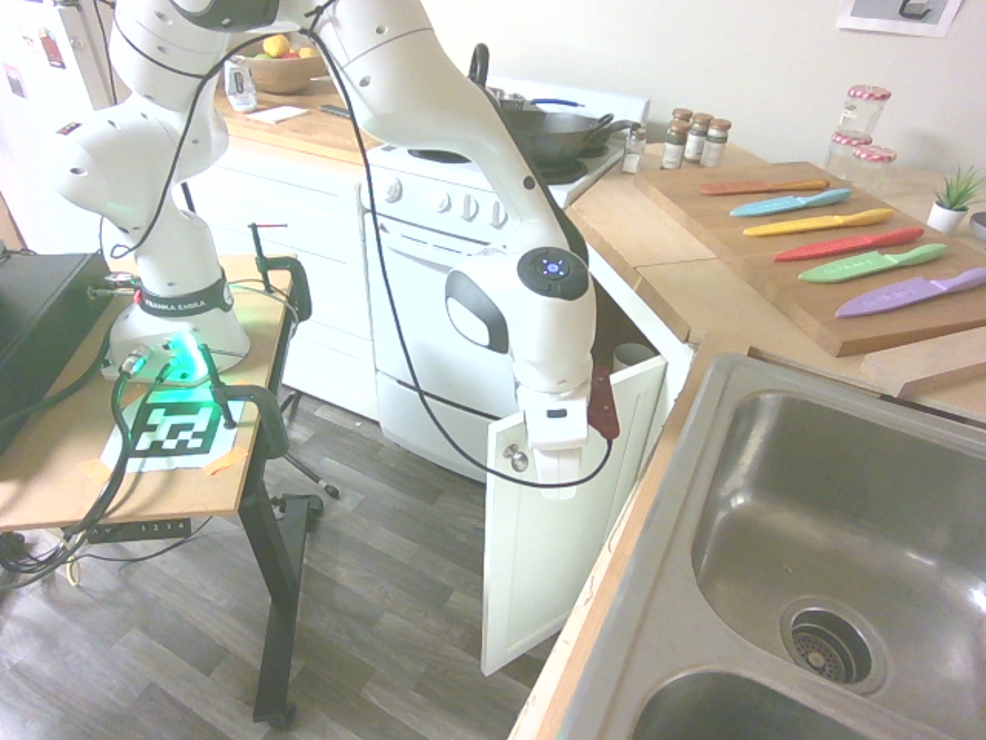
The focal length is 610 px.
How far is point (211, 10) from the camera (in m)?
0.534
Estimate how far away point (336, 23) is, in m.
0.541
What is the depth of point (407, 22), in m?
0.546
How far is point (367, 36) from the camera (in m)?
0.539
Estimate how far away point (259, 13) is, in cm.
54.4
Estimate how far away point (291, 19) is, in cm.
57.0
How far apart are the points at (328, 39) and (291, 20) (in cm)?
5.2
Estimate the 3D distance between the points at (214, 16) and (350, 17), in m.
0.122
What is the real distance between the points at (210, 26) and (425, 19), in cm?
19.6
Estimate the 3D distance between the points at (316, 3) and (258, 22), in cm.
5.8
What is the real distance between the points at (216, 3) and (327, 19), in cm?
9.4
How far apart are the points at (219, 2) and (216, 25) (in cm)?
2.6
